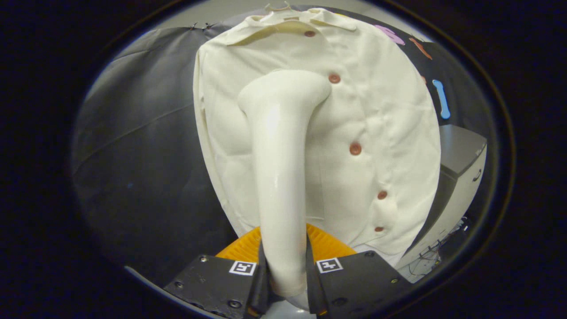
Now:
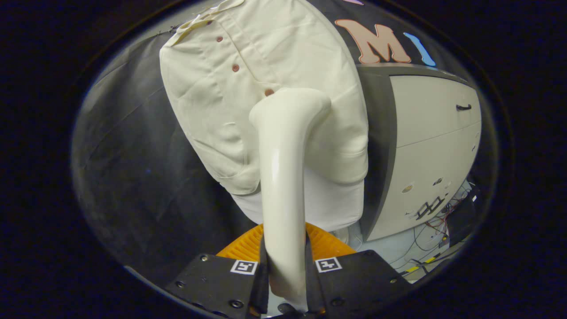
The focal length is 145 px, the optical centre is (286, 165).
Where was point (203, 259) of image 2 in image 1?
on the gripper
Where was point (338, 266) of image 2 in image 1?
on the gripper
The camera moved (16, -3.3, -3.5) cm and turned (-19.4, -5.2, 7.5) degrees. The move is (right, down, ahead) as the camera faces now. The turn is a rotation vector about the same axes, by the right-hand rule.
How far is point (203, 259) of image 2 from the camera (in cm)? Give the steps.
Match in image 1: it moves with the camera, so can't triangulate
Estimated depth ≈ 5.8 cm
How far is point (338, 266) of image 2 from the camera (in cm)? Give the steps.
Match in image 1: it moves with the camera, so can't triangulate
Estimated depth ≈ 5.7 cm
